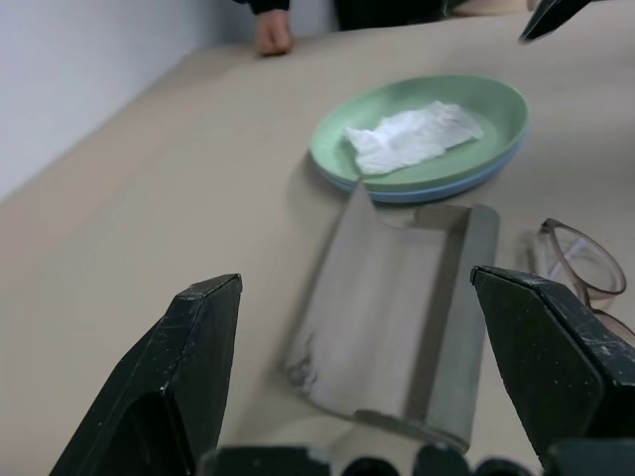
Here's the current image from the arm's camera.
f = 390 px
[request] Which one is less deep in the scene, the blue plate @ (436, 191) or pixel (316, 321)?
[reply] pixel (316, 321)
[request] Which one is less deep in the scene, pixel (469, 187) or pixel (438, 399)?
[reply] pixel (438, 399)
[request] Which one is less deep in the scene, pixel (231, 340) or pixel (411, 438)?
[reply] pixel (231, 340)
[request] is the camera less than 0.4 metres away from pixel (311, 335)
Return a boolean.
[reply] true
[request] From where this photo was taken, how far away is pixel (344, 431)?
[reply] 0.203 metres
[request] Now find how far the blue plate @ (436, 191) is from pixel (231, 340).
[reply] 0.235 metres
